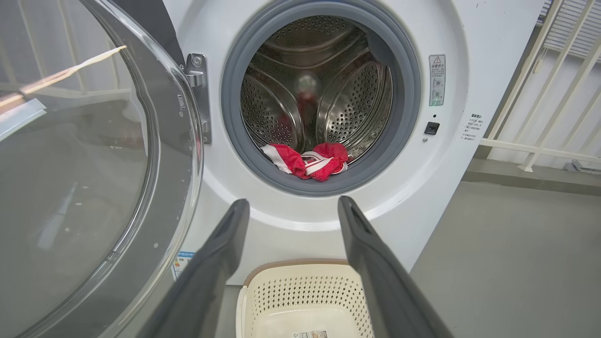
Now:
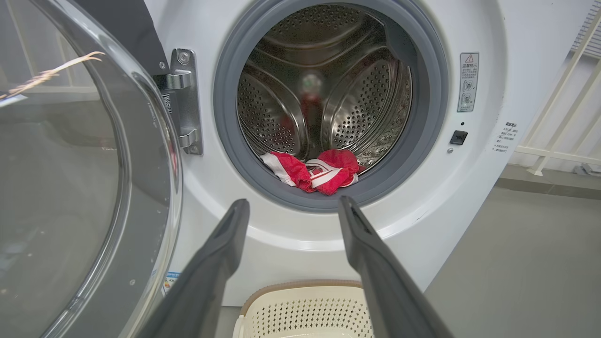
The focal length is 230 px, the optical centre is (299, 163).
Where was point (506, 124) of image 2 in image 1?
[472, 115]
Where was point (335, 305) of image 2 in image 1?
[329, 283]
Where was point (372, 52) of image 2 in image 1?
[362, 55]
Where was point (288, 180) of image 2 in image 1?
[285, 168]
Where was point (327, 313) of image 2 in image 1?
[321, 291]
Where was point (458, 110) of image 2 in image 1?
[430, 104]
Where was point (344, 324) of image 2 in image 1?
[337, 301]
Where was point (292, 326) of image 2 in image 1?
[290, 302]
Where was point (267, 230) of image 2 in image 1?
[267, 212]
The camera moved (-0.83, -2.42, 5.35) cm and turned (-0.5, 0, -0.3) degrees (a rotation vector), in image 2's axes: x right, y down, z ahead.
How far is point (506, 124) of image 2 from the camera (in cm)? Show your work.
In image 1: (472, 115)
Lens distortion: too large to triangulate
Depth by eye: about 30.6 cm
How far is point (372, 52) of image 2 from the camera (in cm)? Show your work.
In image 1: (362, 55)
Lens distortion: small
Corrected for the turn = (362, 55) rotated by (0.5, 0, 0.3) degrees = (363, 53)
Disparity in x = 363 - 372 = -9 px, too small to triangulate
Depth by eye: about 54.6 cm
